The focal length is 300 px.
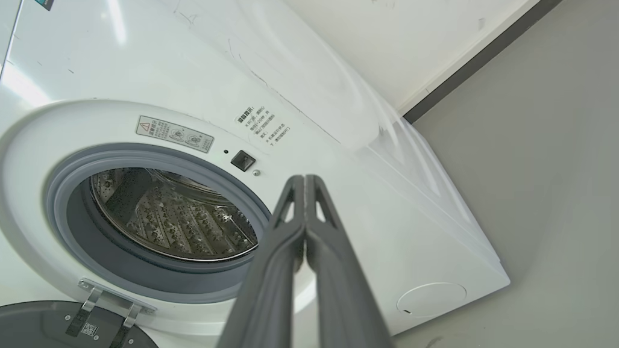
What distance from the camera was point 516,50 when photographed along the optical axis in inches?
30.60

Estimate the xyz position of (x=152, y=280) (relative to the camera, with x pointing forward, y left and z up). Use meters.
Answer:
(0.533, 0.287, -0.196)

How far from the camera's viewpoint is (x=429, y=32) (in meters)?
0.794

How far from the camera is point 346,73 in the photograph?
2.103ft

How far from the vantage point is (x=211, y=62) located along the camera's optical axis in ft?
0.851

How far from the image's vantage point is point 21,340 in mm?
421

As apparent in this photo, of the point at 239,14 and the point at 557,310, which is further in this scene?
the point at 557,310

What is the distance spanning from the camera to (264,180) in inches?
14.47

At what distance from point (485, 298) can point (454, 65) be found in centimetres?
62.4

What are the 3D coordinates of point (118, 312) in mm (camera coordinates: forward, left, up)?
(528, 350, -254)

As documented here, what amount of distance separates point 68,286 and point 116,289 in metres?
0.082

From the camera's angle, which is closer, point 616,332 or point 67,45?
point 67,45

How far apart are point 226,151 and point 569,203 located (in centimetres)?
56.2

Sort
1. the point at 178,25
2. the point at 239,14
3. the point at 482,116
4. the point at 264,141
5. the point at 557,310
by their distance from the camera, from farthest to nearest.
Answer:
the point at 482,116 → the point at 557,310 → the point at 239,14 → the point at 264,141 → the point at 178,25

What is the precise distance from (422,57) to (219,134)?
720 mm

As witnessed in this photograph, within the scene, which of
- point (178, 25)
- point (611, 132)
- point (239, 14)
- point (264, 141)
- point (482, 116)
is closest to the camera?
point (178, 25)

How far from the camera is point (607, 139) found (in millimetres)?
499

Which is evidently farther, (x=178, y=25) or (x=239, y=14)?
(x=239, y=14)

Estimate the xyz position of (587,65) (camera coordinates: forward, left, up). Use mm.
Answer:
(597, -573, 223)

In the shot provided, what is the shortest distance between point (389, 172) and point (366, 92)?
1.135 ft

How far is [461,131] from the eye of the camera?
0.782m

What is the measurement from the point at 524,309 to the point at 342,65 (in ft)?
1.823

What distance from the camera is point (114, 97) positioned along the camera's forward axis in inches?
10.99
